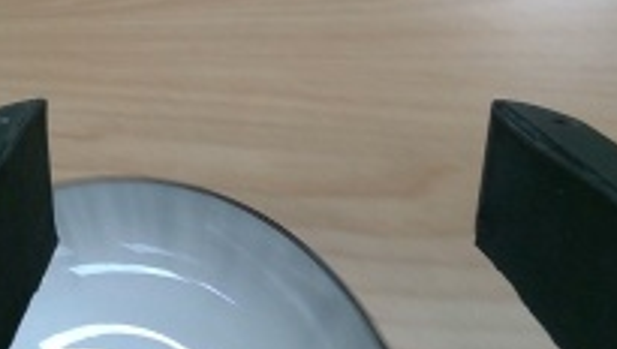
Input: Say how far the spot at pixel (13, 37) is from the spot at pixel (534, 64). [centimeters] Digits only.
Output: 23.5
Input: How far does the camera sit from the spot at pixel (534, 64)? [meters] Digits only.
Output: 0.249
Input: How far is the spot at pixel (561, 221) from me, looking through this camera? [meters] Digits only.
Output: 0.083
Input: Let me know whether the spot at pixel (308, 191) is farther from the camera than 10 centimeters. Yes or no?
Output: yes
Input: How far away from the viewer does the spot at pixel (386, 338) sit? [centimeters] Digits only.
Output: 20.3
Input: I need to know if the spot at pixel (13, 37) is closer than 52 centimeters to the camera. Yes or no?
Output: yes
